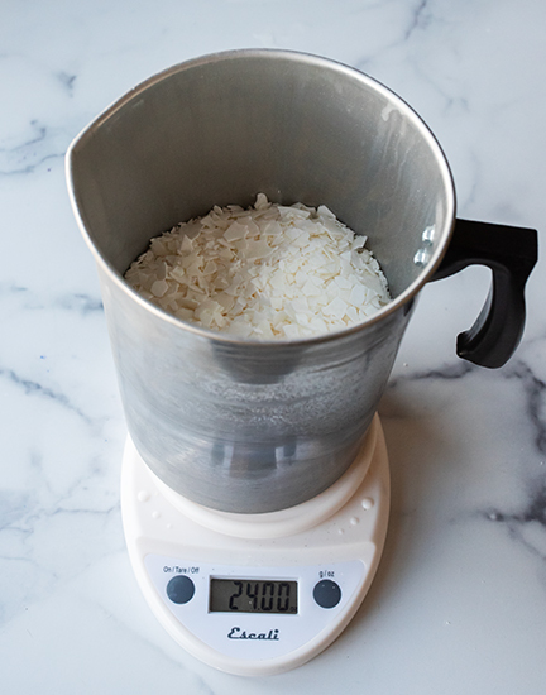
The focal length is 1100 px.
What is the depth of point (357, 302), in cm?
58.8
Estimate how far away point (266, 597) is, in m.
0.61
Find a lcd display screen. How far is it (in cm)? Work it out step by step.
Pixel: (253, 595)
Endpoints: (210, 595), (296, 597)
Size in the image = √((296 − 210)² + (597 − 595)²) = 86 px
Actual size ≈ 4.7 cm
Distance = focal length × actual size ÷ size in the image = 1100 × 4.7 ÷ 86 = 60.1 cm
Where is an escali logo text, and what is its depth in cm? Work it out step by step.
Pixel: (253, 634)
Endpoints: (228, 633), (278, 636)
Size in the image = √((278 − 228)² + (636 − 633)²) = 50 px
Actual size ≈ 2.8 cm
Distance = focal length × actual size ÷ size in the image = 1100 × 2.8 ÷ 50 = 61.6 cm
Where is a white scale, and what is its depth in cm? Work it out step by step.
Pixel: (258, 565)
Endpoints: (137, 578), (382, 547)
Size in the image = √((382 − 137)² + (578 − 547)²) = 247 px
Actual size ≈ 13.7 cm
Distance = focal length × actual size ÷ size in the image = 1100 × 13.7 ÷ 247 = 61.0 cm
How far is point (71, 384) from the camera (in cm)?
69.4
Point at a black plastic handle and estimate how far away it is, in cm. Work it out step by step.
Pixel: (502, 291)
Endpoints: (492, 224), (493, 368)
Size in the image = √((493 − 492)² + (368 − 224)²) = 144 px
Actual size ≈ 6.8 cm
Distance = focal length × actual size ÷ size in the image = 1100 × 6.8 ÷ 144 = 51.9 cm
